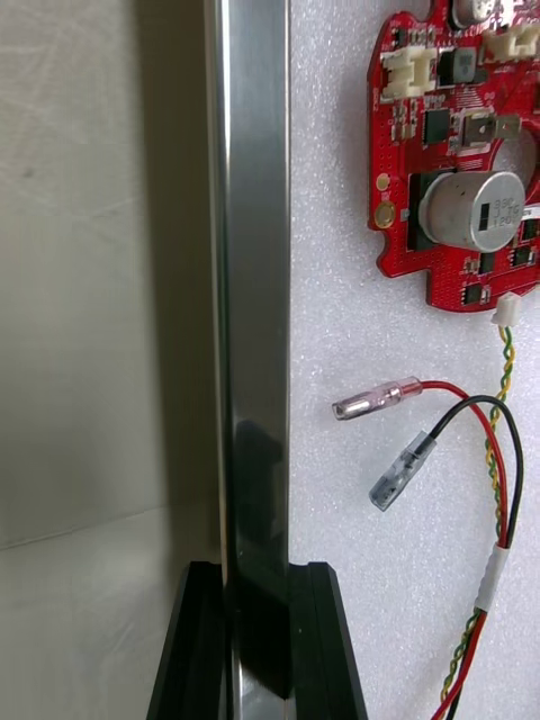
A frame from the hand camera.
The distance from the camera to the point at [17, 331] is 0.09 meters.
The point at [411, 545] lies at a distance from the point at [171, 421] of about 0.11 meters.
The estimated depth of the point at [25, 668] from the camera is 0.10 meters.
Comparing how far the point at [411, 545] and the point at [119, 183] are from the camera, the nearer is the point at [119, 183].
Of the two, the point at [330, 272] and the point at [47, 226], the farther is the point at [330, 272].
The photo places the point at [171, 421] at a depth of 0.10 meters.
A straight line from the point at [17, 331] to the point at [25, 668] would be 0.08 meters long.
